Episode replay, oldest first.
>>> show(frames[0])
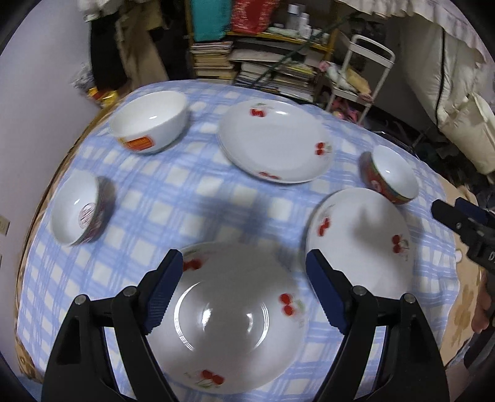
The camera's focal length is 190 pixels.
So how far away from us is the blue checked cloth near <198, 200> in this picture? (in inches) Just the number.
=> 9.7
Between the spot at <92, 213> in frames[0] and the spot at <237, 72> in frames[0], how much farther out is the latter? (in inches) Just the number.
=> 26.8
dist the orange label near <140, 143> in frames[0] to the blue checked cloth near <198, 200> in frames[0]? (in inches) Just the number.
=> 4.7
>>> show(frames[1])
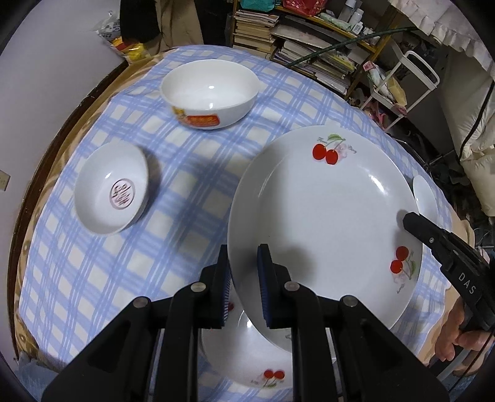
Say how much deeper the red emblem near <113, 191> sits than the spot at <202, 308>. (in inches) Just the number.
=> 5.7
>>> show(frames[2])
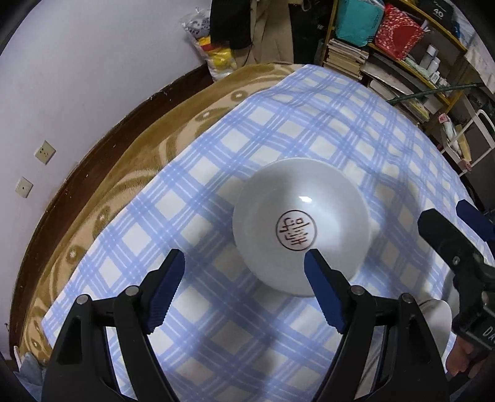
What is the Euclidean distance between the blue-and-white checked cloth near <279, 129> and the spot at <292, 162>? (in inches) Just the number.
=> 3.8
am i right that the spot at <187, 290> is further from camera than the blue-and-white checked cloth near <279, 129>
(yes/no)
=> No.
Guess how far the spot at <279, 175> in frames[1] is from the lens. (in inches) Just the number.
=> 5.9
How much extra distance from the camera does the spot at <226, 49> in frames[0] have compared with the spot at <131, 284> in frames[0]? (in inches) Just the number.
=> 19.9
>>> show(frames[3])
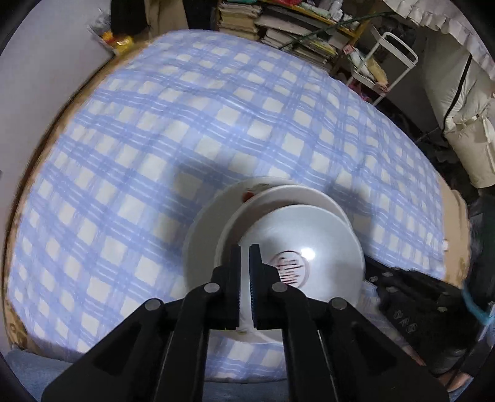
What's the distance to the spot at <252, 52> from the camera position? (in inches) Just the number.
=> 12.2
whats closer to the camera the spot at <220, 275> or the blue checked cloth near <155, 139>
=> spot at <220, 275>
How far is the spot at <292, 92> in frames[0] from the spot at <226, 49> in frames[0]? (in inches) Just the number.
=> 16.4
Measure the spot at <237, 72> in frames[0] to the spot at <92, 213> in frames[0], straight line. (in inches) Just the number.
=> 39.1
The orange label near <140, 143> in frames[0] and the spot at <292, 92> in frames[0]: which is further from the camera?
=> spot at <292, 92> in frames[0]
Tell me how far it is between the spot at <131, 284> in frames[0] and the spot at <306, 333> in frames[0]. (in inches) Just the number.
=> 8.9
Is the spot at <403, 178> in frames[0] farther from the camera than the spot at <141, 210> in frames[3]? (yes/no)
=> Yes.
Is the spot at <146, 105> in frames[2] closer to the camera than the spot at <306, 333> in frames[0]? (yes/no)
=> No.
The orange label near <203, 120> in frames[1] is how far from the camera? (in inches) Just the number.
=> 8.2
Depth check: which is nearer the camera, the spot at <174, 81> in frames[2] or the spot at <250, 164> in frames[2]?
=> spot at <250, 164> in frames[2]
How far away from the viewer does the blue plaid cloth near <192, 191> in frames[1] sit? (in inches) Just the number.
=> 9.0
